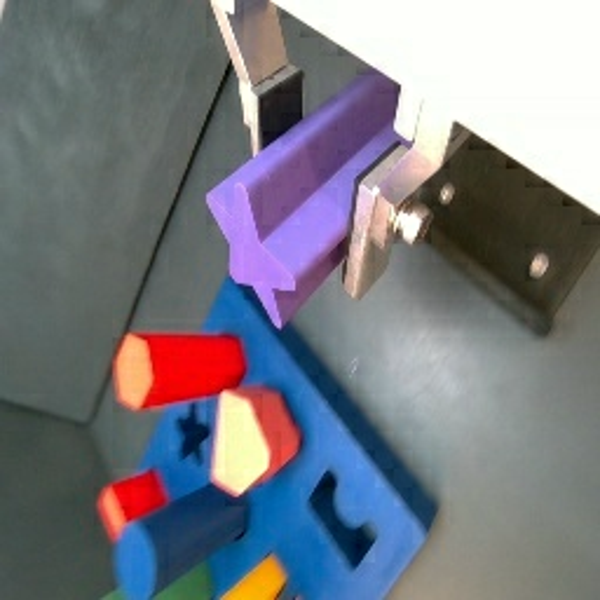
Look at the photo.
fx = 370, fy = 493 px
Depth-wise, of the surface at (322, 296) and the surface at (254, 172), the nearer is the surface at (254, 172).
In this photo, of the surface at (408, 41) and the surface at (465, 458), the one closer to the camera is the surface at (408, 41).
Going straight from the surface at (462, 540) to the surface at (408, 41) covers 29 centimetres.
